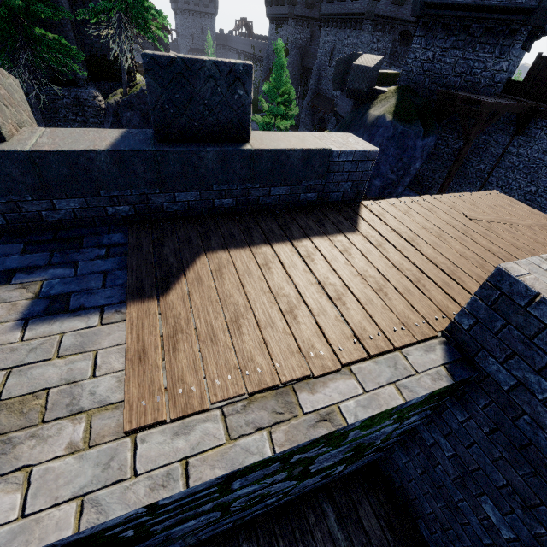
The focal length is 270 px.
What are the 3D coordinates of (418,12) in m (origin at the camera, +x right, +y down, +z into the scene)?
(7.37, -13.28, 13.91)

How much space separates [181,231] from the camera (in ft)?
13.1

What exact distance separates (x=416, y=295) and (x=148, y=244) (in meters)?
3.58

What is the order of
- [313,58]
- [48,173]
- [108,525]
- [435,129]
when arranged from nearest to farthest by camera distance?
[108,525], [48,173], [435,129], [313,58]

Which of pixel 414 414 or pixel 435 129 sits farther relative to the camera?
pixel 435 129

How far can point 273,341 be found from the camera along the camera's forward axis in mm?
2736

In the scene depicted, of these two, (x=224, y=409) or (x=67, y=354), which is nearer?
(x=224, y=409)

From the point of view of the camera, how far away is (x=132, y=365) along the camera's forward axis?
2.39m

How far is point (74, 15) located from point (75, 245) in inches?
982

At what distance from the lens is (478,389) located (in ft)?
9.09

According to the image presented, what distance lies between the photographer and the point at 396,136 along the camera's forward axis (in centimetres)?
1442

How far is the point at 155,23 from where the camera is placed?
53.6 ft

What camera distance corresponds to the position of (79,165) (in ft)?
11.1

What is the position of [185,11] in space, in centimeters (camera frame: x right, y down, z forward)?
(-2332, -6974, 7281)

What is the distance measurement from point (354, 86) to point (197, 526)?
68.9 feet

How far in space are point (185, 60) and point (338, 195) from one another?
10.3 ft

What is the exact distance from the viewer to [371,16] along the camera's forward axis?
26.9 meters

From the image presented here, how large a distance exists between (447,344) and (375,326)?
79 centimetres

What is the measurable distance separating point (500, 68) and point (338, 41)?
1003 inches

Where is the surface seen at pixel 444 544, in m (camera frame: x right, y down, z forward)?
(2.20, 3.48, 3.52)

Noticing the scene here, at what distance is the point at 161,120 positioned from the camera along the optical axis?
3.62 m

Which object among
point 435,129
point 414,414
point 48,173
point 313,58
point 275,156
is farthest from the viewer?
point 313,58

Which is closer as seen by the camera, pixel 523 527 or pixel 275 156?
pixel 523 527
